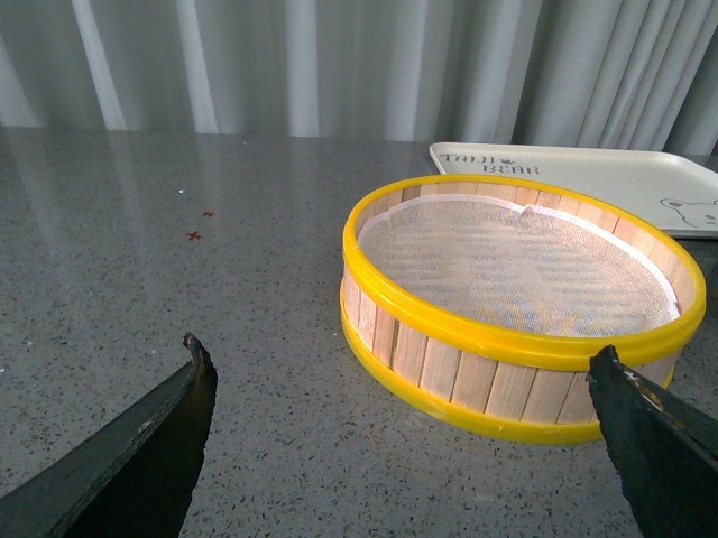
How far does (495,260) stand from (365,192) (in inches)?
8.97

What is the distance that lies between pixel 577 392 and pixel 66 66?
0.788 metres

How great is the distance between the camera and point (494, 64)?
2.094ft

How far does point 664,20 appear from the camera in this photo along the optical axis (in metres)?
0.609

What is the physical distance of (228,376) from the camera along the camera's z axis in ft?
0.861

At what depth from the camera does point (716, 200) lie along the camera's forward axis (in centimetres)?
55.7

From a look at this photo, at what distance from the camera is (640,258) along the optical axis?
1.036 feet

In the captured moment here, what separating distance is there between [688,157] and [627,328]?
0.639m

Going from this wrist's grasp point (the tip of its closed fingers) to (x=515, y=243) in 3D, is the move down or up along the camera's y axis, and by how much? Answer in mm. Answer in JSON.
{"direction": "up", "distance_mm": 44}

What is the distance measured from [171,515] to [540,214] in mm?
363

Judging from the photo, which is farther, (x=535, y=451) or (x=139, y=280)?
(x=139, y=280)

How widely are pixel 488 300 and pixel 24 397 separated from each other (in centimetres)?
27.6

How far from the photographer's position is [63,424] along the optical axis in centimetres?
22.9

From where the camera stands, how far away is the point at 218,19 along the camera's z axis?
611 mm

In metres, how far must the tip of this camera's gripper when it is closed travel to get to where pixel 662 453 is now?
0.051

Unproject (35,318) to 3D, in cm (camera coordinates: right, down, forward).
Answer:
(-21.9, 2.9, 30.1)

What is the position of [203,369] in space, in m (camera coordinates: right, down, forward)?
(-0.031, 0.019, 0.089)

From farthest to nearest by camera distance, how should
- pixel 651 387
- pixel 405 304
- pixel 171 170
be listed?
1. pixel 171 170
2. pixel 405 304
3. pixel 651 387

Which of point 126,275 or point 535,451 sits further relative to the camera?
point 126,275

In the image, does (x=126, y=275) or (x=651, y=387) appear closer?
(x=651, y=387)

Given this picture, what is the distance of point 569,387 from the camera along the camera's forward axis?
0.211 meters

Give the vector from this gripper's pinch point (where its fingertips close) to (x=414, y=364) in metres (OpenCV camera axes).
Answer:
(0.019, 0.028, 0.134)

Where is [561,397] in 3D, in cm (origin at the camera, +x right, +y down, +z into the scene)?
(9.8, 5.9, 21.4)

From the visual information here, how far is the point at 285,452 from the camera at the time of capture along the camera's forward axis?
0.724 ft

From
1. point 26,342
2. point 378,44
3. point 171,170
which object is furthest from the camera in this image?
point 378,44

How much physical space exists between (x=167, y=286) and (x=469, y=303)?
0.729ft

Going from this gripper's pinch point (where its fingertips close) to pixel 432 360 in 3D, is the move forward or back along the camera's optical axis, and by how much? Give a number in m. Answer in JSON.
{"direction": "forward", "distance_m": 0.125}
